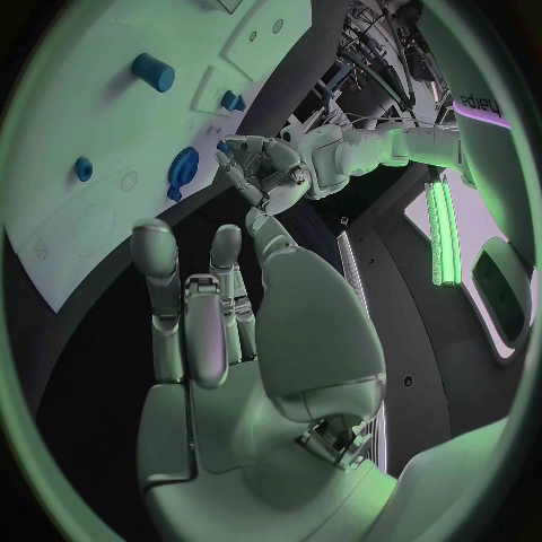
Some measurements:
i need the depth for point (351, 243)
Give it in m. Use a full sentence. The estimated depth of point (351, 243) from the camera is 2.248 meters.
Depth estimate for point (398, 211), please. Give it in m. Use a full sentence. From the viewpoint of this photo, point (398, 211) is 1.684 meters away.
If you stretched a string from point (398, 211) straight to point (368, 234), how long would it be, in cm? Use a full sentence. A straight line from point (398, 211) to point (368, 234) would be 55.3 centimeters long.
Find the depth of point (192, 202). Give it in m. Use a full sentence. In this image, the depth of point (192, 202) is roughly 0.359 meters.
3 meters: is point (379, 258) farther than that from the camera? no
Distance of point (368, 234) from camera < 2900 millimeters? yes
